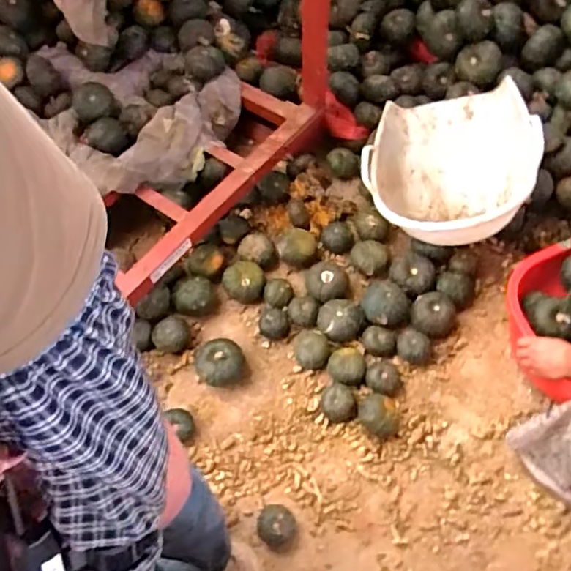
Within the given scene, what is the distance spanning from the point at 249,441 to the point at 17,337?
1054mm

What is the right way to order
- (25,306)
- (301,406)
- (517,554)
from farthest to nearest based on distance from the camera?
(301,406), (517,554), (25,306)

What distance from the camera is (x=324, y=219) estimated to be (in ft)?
4.868

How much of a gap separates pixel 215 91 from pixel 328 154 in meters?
0.364

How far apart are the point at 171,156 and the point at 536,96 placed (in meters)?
0.920

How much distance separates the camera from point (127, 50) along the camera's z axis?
1.563 m

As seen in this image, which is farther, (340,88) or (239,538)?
(340,88)

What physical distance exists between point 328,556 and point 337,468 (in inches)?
6.76

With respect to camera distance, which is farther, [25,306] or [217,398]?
[217,398]

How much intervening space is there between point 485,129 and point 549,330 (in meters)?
0.509

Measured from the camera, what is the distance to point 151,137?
1429 mm

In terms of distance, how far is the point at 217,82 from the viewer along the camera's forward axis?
1511mm

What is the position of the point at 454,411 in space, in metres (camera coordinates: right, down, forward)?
(0.378, 0.281, 1.221)

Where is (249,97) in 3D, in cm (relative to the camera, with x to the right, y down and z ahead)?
(-9.9, -52.5, 152.4)

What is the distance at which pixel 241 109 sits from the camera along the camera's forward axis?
1.608 m

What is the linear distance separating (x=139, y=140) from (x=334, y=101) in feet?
1.820

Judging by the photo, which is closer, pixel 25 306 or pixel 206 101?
pixel 25 306

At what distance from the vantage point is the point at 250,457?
1196 millimetres

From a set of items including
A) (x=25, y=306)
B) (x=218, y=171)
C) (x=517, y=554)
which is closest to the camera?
(x=25, y=306)

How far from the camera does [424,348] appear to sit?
4.130 ft

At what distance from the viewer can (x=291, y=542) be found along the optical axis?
111.4cm

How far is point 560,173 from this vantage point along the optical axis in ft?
4.273

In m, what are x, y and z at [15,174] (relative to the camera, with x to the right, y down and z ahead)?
(-0.093, -0.038, 0.187)
